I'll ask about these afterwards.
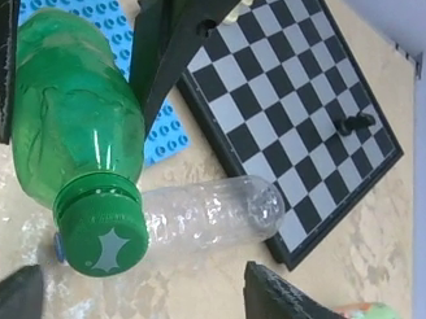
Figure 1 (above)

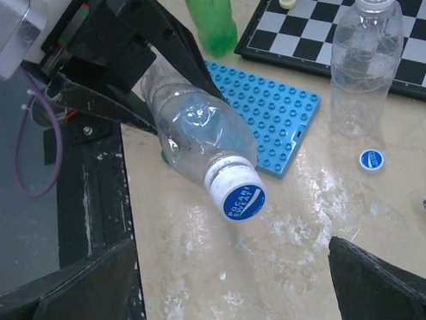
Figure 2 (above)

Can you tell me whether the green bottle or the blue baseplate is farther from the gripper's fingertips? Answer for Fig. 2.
the green bottle
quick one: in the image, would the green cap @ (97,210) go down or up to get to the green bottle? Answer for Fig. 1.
up
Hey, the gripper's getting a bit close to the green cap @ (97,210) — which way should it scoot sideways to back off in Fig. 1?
right
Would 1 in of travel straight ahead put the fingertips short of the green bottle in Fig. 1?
yes
